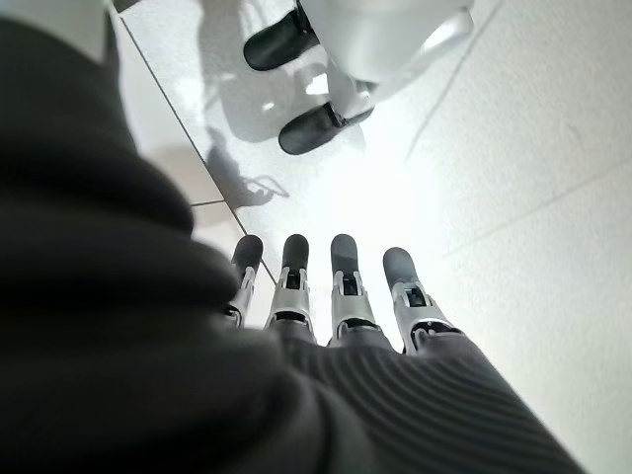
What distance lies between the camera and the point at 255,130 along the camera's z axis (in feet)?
1.757

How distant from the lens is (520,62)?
1.620 feet

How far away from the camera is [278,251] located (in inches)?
22.35

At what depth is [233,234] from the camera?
443 millimetres

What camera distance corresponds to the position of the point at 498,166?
1.721 ft

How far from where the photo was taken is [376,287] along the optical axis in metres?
0.575

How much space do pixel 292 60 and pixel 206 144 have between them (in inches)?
8.30

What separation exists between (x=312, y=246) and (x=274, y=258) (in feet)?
0.256

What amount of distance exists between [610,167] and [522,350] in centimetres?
37.2

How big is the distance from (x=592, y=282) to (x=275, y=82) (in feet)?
2.304

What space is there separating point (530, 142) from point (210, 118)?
0.569 m

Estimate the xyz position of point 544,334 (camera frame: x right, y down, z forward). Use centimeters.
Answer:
(49.8, 18.5, 57.3)

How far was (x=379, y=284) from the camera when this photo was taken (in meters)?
0.573

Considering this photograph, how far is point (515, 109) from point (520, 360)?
1.573 feet

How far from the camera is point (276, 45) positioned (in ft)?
1.586

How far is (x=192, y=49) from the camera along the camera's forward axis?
0.522m

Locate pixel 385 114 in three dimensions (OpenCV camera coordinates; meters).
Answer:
(0.167, -0.222, 0.520)

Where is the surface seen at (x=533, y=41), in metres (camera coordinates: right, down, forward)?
(0.410, -0.335, 0.487)
